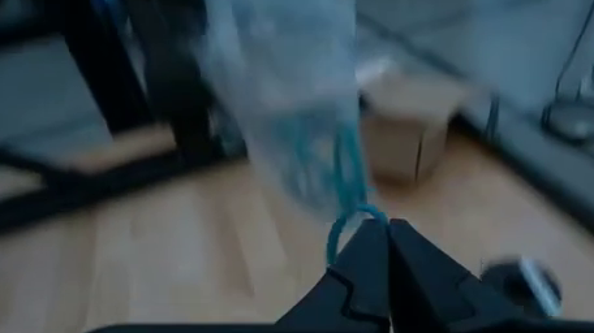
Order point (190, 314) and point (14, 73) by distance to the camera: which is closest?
It looks like point (190, 314) is nearer.
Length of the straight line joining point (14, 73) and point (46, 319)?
About 12.2 ft apart.
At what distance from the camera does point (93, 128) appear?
Estimated at 8.2 ft.
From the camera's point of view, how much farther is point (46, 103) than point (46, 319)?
Just about 8.0 ft.
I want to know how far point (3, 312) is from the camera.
1.6 ft or so.
